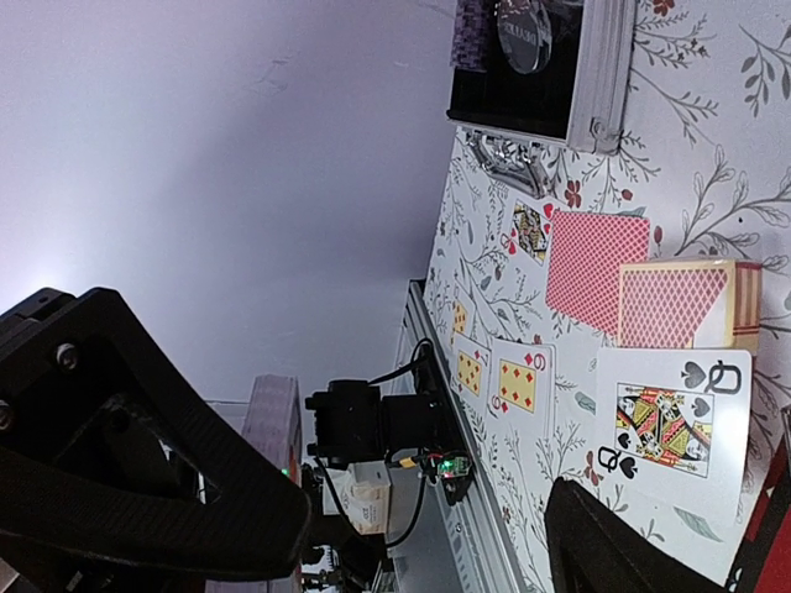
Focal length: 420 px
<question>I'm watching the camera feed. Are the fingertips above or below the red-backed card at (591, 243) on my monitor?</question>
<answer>below</answer>
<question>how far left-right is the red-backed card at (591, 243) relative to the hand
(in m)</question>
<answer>right 0.109 meters</answer>
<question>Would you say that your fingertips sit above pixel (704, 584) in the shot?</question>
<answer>yes</answer>
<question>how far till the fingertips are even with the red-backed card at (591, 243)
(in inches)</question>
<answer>5.9 inches</answer>
